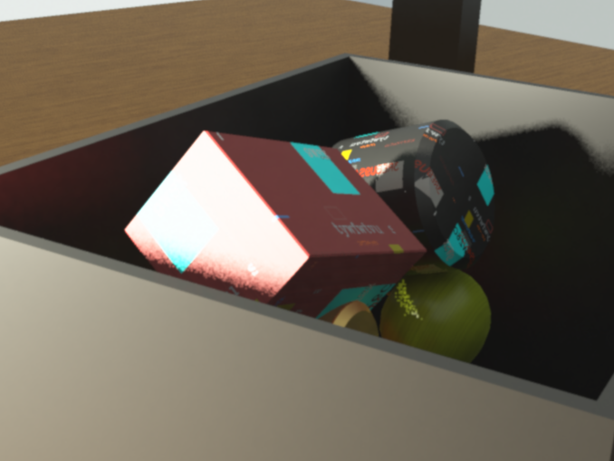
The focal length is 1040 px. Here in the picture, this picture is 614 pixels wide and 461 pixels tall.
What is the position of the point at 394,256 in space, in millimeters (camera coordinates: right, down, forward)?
(43, 13, 508)

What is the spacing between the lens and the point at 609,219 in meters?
0.685

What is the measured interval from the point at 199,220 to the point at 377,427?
0.158 metres

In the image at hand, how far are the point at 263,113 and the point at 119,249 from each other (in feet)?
0.488

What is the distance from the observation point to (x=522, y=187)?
70.9 centimetres

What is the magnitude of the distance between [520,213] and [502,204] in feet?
0.046

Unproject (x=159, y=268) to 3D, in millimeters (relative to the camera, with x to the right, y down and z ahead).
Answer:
(-67, 17, 472)

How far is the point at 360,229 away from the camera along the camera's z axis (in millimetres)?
495

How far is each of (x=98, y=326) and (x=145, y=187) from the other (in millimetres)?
188

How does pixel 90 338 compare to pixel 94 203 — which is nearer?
pixel 90 338

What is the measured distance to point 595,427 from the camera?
29.8cm

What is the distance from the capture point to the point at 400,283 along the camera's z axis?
2.126ft

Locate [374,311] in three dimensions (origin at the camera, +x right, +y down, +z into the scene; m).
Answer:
(0.052, 0.062, 0.800)

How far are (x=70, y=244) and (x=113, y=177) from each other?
43 mm

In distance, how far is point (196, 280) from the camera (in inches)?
18.18

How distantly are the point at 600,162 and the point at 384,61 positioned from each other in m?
0.167

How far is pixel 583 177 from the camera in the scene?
685 millimetres

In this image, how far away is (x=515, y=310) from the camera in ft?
2.425

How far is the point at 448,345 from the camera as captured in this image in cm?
62.4
